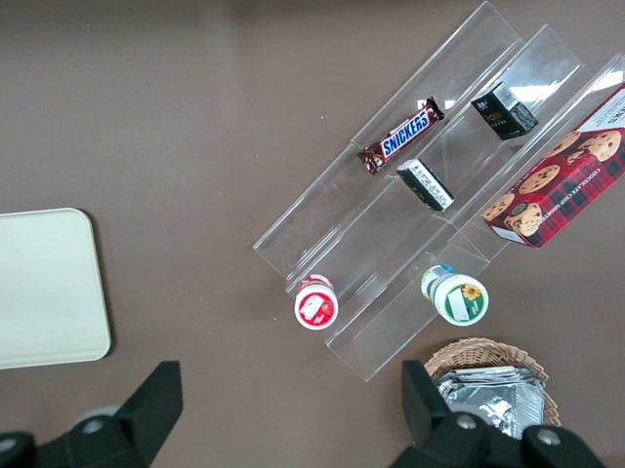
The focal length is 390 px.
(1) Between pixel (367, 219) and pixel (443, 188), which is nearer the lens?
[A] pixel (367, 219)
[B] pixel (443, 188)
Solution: B
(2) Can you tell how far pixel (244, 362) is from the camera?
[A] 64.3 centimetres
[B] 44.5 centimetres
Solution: A
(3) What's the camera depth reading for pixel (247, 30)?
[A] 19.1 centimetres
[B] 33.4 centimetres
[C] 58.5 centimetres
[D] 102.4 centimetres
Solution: C
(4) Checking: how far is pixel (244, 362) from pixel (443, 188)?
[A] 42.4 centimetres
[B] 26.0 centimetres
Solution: A
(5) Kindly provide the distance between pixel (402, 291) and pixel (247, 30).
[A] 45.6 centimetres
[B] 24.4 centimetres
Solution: A
